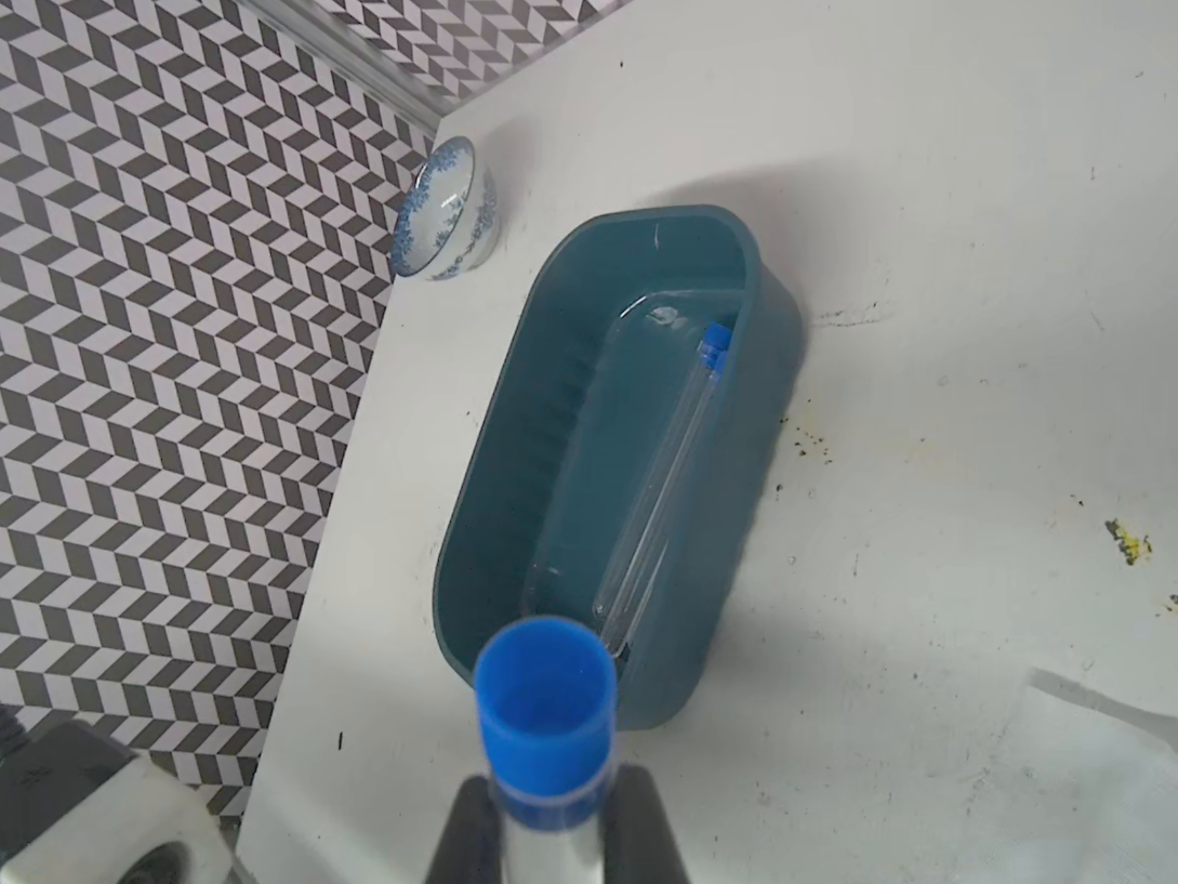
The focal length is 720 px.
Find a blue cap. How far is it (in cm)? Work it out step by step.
Position in the image: (541, 670)
Opposite edges: (477, 708), (614, 708)
Size in the image = 614 - 477 = 137 px
Actual size ≈ 1.4 cm
Distance from the camera = focal length × actual size / size in the image = 720 × 1.4 / 137 = 7.4 cm
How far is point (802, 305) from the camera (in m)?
0.355
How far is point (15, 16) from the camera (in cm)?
58.2
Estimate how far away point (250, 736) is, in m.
0.681
